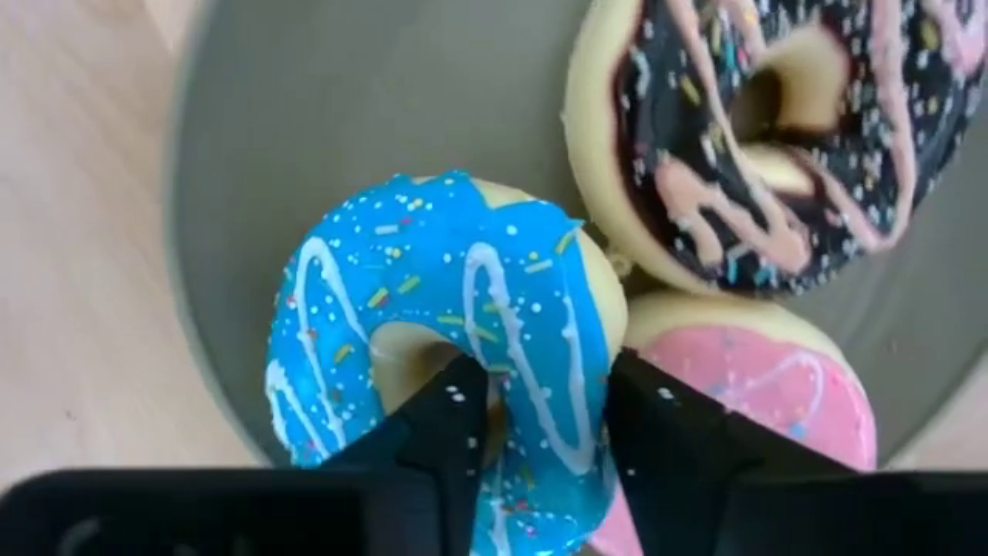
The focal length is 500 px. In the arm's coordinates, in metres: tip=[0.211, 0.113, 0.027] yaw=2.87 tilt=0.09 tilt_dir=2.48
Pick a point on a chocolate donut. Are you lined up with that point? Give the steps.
Chocolate donut: pixel (758, 132)
Where the gripper would land: (543, 365)
Offset right in the image ≈ 0.054 m
Offset up in the image ≈ 0.047 m
Image right, in the arm's axes = (cos(yaw), sin(yaw)) = (cos(2.87), sin(2.87)) = (-0.963, 0.268)
Image up, in the arm's axes = (-sin(yaw), cos(yaw)) = (-0.268, -0.963)
Move = offset right × image right + offset up × image up = 0.054 × (-0.963, 0.268) + 0.047 × (-0.268, -0.963) = (-0.065, -0.031) m
Goal = tip + move = (0.211, 0.113) + (-0.065, -0.031) = (0.146, 0.082) m
Length of the move = √((-0.065)² + (-0.031)²) = 0.072 m
Lined up (within 0.02 m)? 0.072 ≥ 0.02, so no
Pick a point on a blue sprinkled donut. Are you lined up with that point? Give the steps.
Blue sprinkled donut: pixel (448, 334)
Where the gripper would land: (543, 365)
Offset right in the image ≈ -0.020 m
Offset up in the image ≈ 0.015 m
Image right, in the arm's axes = (cos(yaw), sin(yaw)) = (cos(2.87), sin(2.87)) = (-0.963, 0.268)
Image up, in the arm's axes = (-sin(yaw), cos(yaw)) = (-0.268, -0.963)
Move = offset right × image right + offset up × image up = -0.020 × (-0.963, 0.268) + 0.015 × (-0.268, -0.963) = (0.015, -0.020) m
Goal = tip + move = (0.211, 0.113) + (0.015, -0.020) = (0.226, 0.093) m
Length of the move = √(0.015² + (-0.020)²) = 0.025 m
Lined up (within 0.02 m)? 0.025 ≥ 0.02, so no
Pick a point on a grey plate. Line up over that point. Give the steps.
Grey plate: pixel (264, 170)
Where the gripper would land: (543, 365)
Offset right in the image ≈ -0.064 m
Offset up in the image ≈ 0.037 m
Image right, in the arm's axes = (cos(yaw), sin(yaw)) = (cos(2.87), sin(2.87)) = (-0.963, 0.268)
Image up, in the arm's axes = (-sin(yaw), cos(yaw)) = (-0.268, -0.963)
Move = offset right × image right + offset up × image up = -0.064 × (-0.963, 0.268) + 0.037 × (-0.268, -0.963) = (0.052, -0.053) m
Goal = tip + move = (0.211, 0.113) + (0.052, -0.053) = (0.263, 0.060) m
Length of the move = √(0.052² + (-0.053)²) = 0.074 m
Already lined up (within 0.02 m)? 0.074 ≥ 0.02, so no
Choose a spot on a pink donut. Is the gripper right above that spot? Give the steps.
Pink donut: pixel (772, 393)
Where the gripper would land: (543, 365)
Offset right in the image ≈ 0.050 m
Offset up in the image ≈ -0.005 m
Image right, in the arm's axes = (cos(yaw), sin(yaw)) = (cos(2.87), sin(2.87)) = (-0.963, 0.268)
Image up, in the arm's axes = (-sin(yaw), cos(yaw)) = (-0.268, -0.963)
Move = offset right × image right + offset up × image up = 0.050 × (-0.963, 0.268) + (-0.005) × (-0.268, -0.963) = (-0.047, 0.018) m
Goal = tip + move = (0.211, 0.113) + (-0.047, 0.018) = (0.164, 0.131) m
Length of the move = √((-0.047)² + 0.018²) = 0.050 m
Lined up (within 0.02 m)? 0.050 ≥ 0.02, so no
